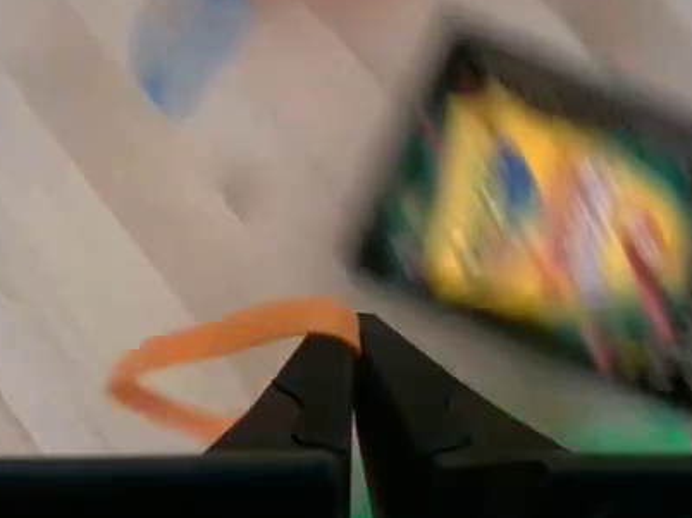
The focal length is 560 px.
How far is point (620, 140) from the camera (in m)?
0.226
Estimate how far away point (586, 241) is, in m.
0.219
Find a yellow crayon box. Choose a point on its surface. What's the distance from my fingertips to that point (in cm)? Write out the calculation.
Where the fingertips would meet: at (356, 338), depth ≈ 10.9 cm
Yellow crayon box: at (563, 231), depth ≈ 22.0 cm
Ahead = object depth − fingertip depth = 22.0 − 10.9 = 11.1 cm
Right of the fingertips ≈ 9.3 cm
Down from the fingertips ≈ -2.3 cm
Distance = √(ahead² + right² + down²) = √(11.1² + 9.3² + (-2.3)²) = 14.7 cm
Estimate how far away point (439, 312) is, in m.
0.221
